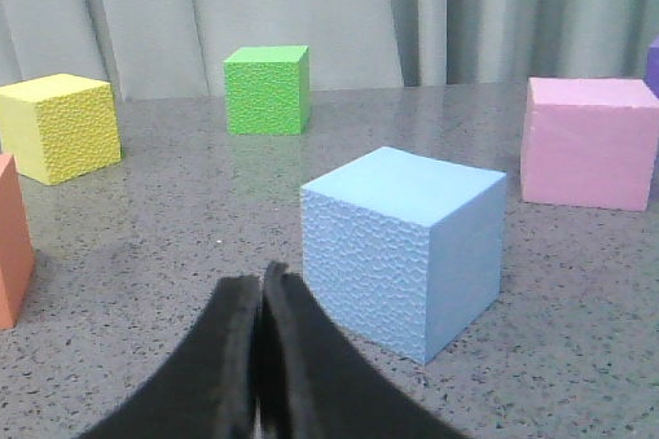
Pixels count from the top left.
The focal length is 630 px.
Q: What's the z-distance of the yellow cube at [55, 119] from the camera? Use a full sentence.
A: From the lens, the yellow cube at [55, 119] is about 43.0 cm away.
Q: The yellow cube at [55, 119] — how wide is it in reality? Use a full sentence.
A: The physical width of the yellow cube at [55, 119] comes out to 8.3 cm.
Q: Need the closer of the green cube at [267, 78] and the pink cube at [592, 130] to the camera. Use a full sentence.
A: Comparing how far the green cube at [267, 78] and the pink cube at [592, 130] are from the camera, the nearer is the pink cube.
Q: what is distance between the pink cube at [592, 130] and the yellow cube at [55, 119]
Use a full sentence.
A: The yellow cube at [55, 119] lies at a distance from the pink cube at [592, 130] of about 32.9 cm.
